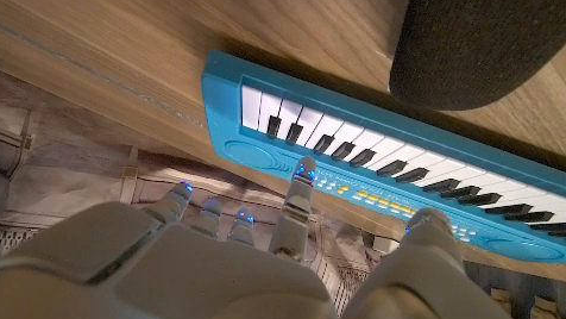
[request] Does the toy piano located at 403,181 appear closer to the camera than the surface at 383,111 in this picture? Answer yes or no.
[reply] No
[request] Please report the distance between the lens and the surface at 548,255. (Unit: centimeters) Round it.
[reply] 31
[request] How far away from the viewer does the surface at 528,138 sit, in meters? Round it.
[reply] 0.21
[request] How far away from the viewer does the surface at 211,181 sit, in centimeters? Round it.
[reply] 67
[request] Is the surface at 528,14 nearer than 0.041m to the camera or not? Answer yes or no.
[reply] No
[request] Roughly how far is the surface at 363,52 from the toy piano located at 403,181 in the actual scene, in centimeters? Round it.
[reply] 14
